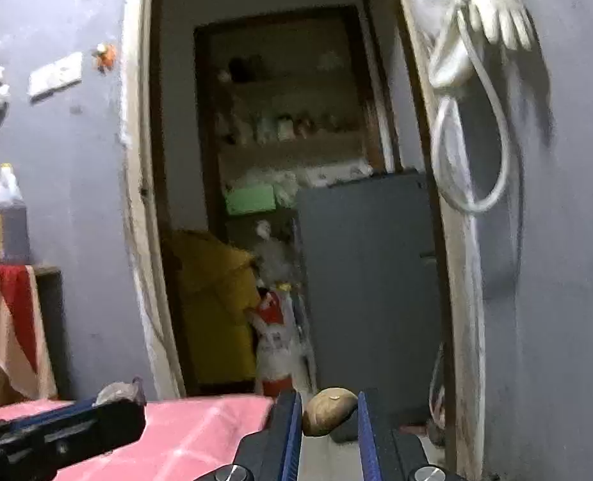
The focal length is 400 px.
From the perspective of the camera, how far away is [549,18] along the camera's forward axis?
0.495m

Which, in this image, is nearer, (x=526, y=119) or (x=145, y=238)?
(x=526, y=119)

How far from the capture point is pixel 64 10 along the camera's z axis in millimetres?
845

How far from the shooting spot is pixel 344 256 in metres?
1.181

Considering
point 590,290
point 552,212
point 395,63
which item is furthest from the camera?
point 395,63

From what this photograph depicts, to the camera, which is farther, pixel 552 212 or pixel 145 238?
pixel 145 238

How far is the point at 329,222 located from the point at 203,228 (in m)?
1.043

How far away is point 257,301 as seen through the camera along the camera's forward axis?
1769mm

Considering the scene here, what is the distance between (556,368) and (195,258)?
149.7 centimetres

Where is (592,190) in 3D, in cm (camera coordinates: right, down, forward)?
(45.9, -9.8, 49.0)

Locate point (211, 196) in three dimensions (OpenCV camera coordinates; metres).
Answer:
(-0.450, -0.237, 2.042)

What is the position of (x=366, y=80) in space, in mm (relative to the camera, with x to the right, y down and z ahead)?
(367, -888, 2018)

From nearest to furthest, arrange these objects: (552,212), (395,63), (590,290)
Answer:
1. (590,290)
2. (552,212)
3. (395,63)

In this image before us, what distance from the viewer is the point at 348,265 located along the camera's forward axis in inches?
46.52

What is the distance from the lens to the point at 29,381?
2.059 feet

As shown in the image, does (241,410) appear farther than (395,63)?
No

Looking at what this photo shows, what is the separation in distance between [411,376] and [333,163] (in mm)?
1274

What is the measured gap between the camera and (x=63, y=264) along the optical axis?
0.835m

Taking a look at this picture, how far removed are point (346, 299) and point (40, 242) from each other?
2.905 ft

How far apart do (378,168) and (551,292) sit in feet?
4.785

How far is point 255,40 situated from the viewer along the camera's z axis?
84.35 inches

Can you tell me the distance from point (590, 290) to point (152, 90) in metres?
1.060

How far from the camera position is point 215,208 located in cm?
203.5
